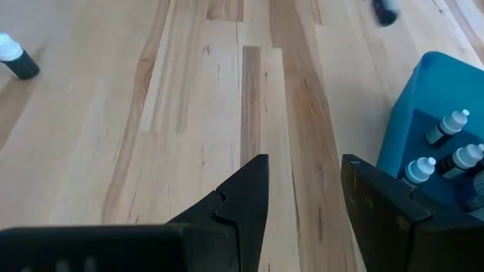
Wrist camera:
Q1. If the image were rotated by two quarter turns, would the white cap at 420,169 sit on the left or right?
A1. Left

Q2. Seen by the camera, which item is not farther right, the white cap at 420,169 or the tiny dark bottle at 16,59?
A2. The tiny dark bottle

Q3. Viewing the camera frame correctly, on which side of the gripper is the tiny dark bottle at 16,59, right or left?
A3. Left

